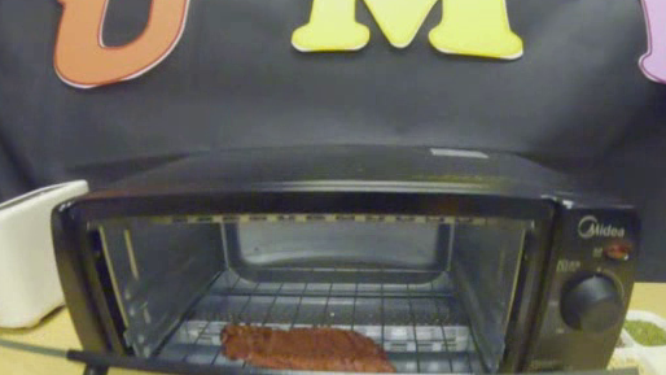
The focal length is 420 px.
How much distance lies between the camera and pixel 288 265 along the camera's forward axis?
17.67 inches

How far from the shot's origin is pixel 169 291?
1.063ft

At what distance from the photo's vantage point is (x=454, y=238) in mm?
416

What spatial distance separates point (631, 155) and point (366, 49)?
47.9 centimetres

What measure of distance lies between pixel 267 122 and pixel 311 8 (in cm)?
23.3

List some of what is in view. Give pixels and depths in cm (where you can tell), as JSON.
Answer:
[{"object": "toaster oven", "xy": [349, 301], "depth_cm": 37.9}, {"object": "knob", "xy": [592, 301], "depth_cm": 17.8}, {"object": "white toaster", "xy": [14, 254]}]

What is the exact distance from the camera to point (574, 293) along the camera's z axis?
0.18 metres

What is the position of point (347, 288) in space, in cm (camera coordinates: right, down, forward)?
(1.4, 11.5, 40.5)

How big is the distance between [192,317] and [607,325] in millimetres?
326

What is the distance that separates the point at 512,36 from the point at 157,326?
661 mm

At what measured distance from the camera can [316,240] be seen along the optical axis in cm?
44.7

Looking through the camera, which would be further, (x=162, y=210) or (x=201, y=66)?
(x=201, y=66)

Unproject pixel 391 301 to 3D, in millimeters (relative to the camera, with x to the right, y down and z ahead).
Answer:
(55, 122, 374)

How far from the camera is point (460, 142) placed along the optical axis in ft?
2.02

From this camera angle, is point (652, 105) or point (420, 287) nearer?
point (420, 287)

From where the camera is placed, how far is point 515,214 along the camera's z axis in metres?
0.19

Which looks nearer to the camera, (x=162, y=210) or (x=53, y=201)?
(x=162, y=210)

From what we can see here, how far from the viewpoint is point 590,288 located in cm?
18.1
